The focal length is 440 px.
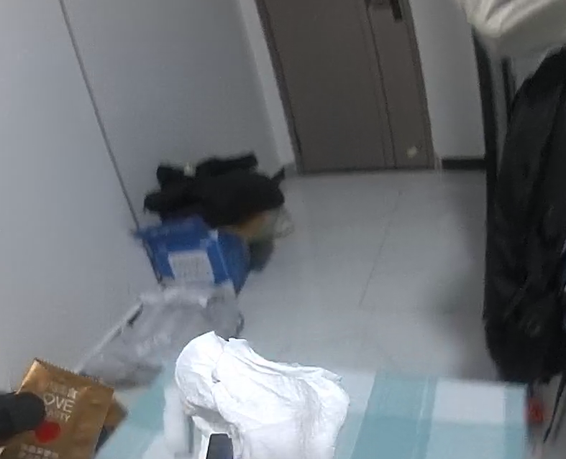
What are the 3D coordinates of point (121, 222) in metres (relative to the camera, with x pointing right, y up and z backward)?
(-0.558, 0.041, -1.481)

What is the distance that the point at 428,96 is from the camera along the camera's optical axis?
2.394 meters

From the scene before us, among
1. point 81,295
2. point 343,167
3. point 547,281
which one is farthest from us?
point 343,167

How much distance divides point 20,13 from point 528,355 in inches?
59.49

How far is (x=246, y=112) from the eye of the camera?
244.2 centimetres

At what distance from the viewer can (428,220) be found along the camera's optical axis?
6.240ft

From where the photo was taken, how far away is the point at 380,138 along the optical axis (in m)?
2.614

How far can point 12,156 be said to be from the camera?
107.8cm

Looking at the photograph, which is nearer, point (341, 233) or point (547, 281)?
point (547, 281)

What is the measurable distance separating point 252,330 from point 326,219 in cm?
86.4

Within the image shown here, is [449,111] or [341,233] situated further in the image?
[449,111]

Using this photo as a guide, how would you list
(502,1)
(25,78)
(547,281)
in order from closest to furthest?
1. (502,1)
2. (547,281)
3. (25,78)

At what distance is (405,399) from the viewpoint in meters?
0.437

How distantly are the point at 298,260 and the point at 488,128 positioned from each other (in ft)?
3.268

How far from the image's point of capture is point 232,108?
229.7 cm

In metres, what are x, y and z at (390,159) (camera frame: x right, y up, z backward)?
(0.653, 0.443, -2.650)

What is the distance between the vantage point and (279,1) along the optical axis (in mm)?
2455

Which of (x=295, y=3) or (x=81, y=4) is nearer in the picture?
(x=81, y=4)

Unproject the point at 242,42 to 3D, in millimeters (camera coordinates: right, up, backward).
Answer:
(-217, 1124, -2461)

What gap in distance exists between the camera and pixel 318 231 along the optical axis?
6.534 feet

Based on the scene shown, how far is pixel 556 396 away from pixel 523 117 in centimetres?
53.4

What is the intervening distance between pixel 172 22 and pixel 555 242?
6.062ft

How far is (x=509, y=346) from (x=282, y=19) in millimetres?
2443
